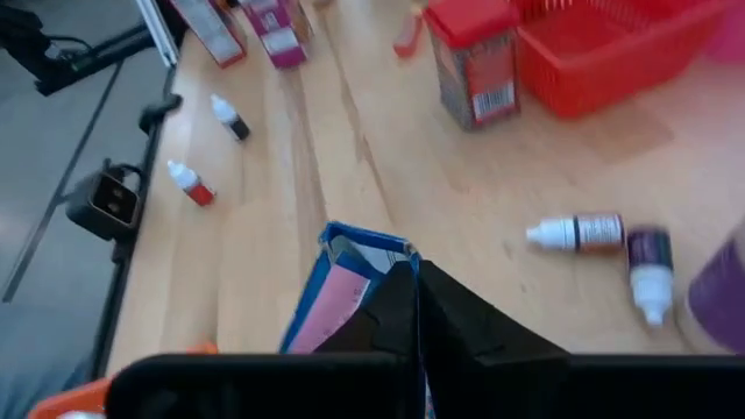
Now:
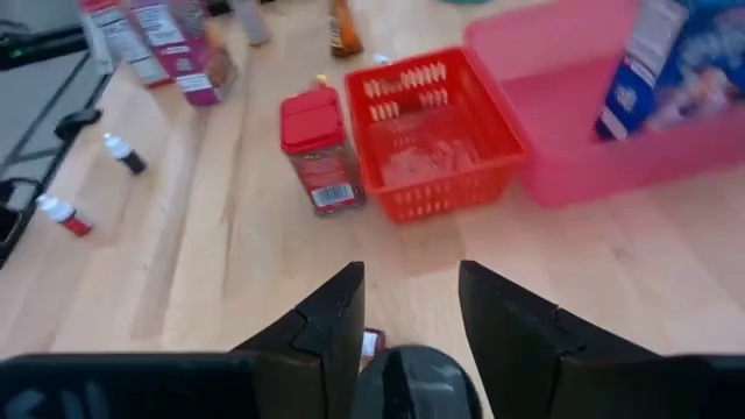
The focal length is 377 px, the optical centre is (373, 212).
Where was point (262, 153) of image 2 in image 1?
[375, 92]
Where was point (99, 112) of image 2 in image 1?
[178, 96]
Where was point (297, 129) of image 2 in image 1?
[461, 20]
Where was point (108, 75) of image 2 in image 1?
[174, 64]
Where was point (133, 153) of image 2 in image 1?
[238, 117]
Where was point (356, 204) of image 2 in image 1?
[513, 113]
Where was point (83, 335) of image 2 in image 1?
[248, 292]
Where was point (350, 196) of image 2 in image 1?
[511, 100]
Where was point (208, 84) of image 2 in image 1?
[295, 40]
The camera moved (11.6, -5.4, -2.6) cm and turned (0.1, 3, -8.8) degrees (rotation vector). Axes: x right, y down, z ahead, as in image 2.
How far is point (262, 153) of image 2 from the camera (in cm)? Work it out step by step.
Same point in image 1: (375, 92)
Lens distortion: small
Corrected for the turn = (375, 92) rotated by (-0.1, -3, 8.8) degrees = (374, 93)
Shift in x = 374 - 262 = 112 px
Pixels from centre = 374 - 373 = 1 px
Depth = (focal length · move right - pixels from centre · move ahead) / shift = (377 · 11.6 - 1 · (-2.6)) / 112 = (4373.2 - (-2.6)) / 112 = 4375.8 / 112 = 39.1 cm
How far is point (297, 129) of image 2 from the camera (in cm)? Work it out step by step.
Same point in image 1: (461, 20)
Lens distortion: small
Corrected for the turn = (461, 20) rotated by (-0.1, -3, 8.8) degrees = (468, 37)
Shift in x = 468 - 297 = 171 px
Pixels from centre = 468 - 373 = 95 px
Depth = (focal length · move right - pixels from centre · move ahead) / shift = (377 · 11.6 - 95 · (-2.6)) / 171 = (4373.2 - (-247)) / 171 = 4620.2 / 171 = 27.0 cm
